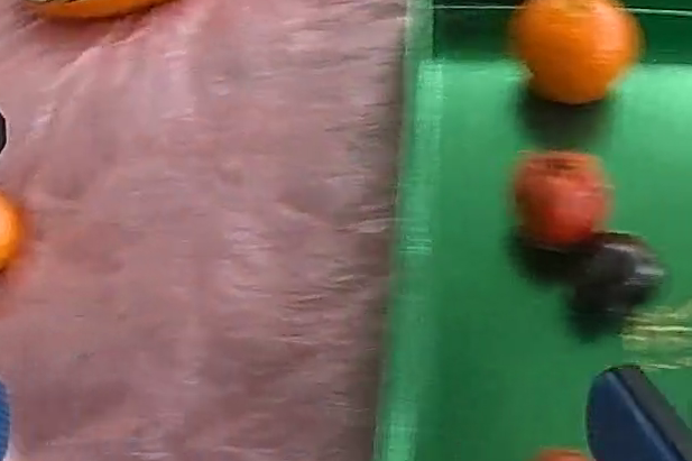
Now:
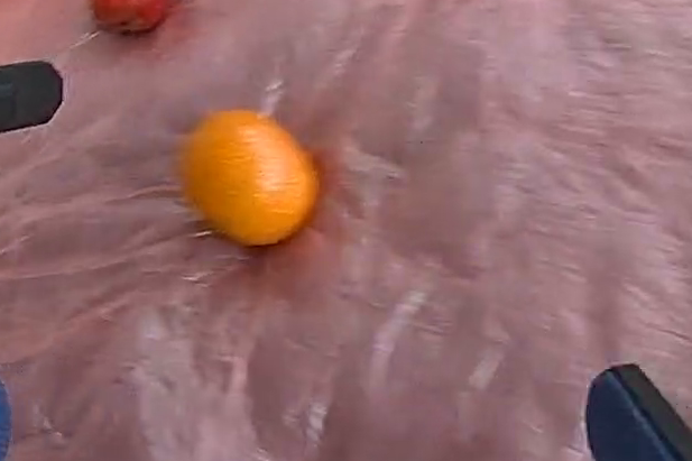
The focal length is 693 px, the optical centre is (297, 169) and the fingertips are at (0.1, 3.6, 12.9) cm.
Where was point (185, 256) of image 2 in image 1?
out of view
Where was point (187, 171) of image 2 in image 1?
out of view
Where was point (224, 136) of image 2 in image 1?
out of view
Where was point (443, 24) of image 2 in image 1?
[109, 85]
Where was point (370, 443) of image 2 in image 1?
[49, 403]
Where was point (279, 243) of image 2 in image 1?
out of view
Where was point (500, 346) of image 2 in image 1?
[129, 318]
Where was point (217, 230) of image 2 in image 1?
out of view
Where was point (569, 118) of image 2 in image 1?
[186, 141]
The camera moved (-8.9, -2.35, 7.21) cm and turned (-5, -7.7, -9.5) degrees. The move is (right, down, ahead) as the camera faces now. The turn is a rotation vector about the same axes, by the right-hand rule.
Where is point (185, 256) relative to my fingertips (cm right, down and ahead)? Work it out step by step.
Match in image 1: out of view, so can't triangulate
Depth by eye ≈ 22.5 cm
Right of the camera = (x - centre x) · depth / focal length = (185 - 297) · 22.5 / 693 = -3.6 cm
Down from the camera = (y - centre y) · depth / focal length = (256 - 169) · 22.5 / 693 = 2.8 cm
From the fingertips = (right, down, depth) - fingertips = (-3.6, 2.8, 22.5) - (0.1, 3.6, 12.9) = (-3.7, -0.8, 9.6) cm
If I closed now, would that point be between the fingertips? no
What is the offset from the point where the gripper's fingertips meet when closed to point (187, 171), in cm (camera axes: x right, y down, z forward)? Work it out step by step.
Match in image 1: out of view, so can't triangulate
Depth by eye ≈ 21.5 cm
Right of the camera = (x - centre x) · depth / focal length = (187 - 297) · 21.5 / 693 = -3.4 cm
Down from the camera = (y - centre y) · depth / focal length = (171 - 169) · 21.5 / 693 = 0.1 cm
From the fingertips = (right, down, depth) - fingertips = (-3.4, 0.1, 21.5) - (0.1, 3.6, 12.9) = (-3.5, -3.5, 8.6) cm
If I closed now, would that point be between the fingertips? no
